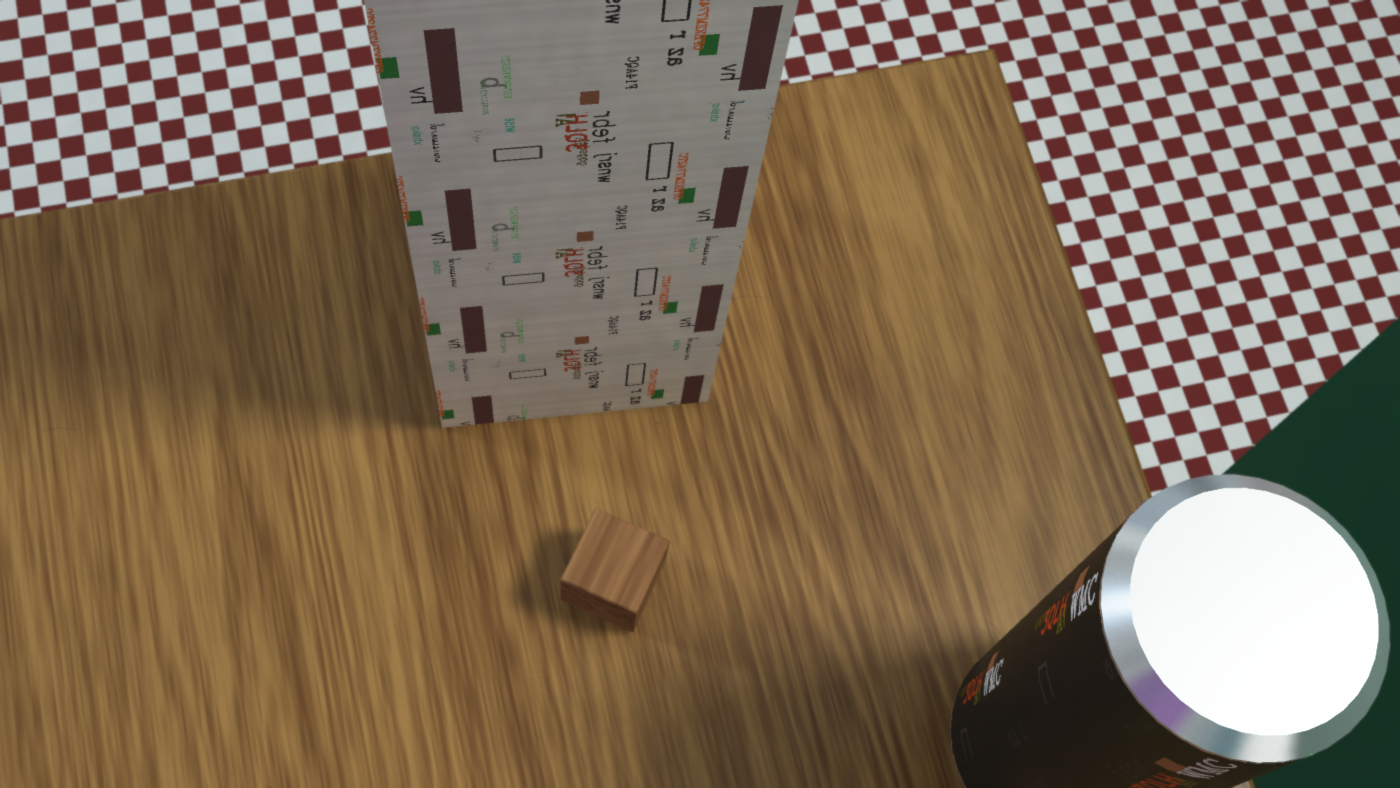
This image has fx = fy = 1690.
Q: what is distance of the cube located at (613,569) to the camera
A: 16.2 inches
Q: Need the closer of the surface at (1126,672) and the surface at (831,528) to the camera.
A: The surface at (1126,672)
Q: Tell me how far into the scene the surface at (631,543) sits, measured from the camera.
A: 16.3 inches
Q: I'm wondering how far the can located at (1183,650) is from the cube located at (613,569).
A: 6.1 inches
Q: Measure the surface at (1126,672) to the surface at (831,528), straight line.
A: 5.9 inches
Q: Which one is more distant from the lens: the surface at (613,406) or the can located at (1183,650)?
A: The surface at (613,406)
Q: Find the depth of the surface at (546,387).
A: 16.7 inches
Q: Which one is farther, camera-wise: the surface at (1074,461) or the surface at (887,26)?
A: The surface at (887,26)
